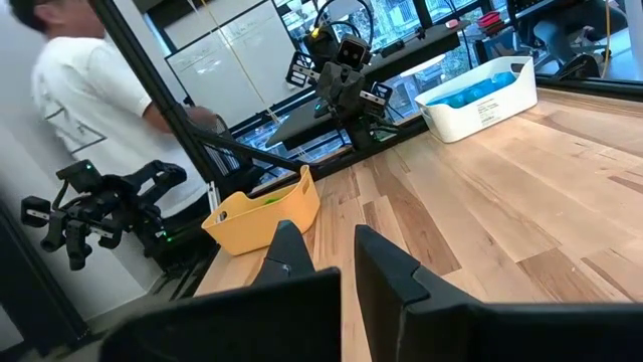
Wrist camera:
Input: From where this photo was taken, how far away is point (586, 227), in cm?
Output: Approximately 29.9 cm
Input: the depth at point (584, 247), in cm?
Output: Approximately 28.0 cm
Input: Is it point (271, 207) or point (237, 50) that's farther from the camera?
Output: Point (237, 50)
